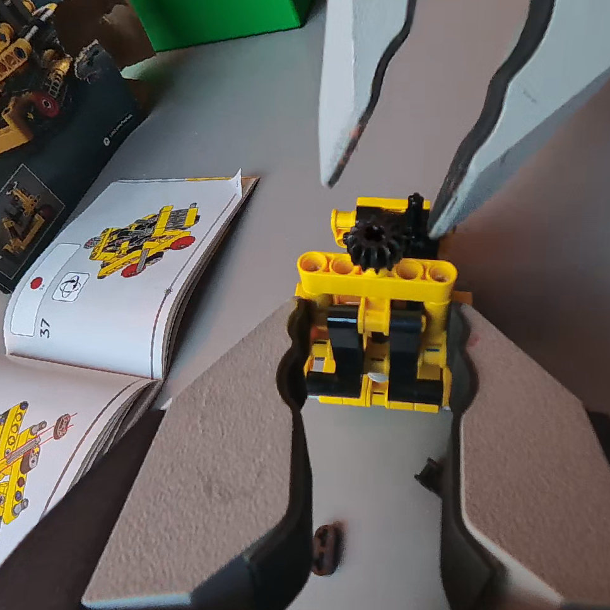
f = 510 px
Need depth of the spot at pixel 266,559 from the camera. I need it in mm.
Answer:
67 millimeters
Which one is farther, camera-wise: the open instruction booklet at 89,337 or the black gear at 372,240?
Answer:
The open instruction booklet
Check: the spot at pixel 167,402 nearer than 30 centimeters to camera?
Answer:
Yes
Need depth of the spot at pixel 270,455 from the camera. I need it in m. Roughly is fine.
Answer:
0.08 meters
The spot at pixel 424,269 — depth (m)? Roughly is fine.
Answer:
0.12 meters
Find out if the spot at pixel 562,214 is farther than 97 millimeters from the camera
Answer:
Yes
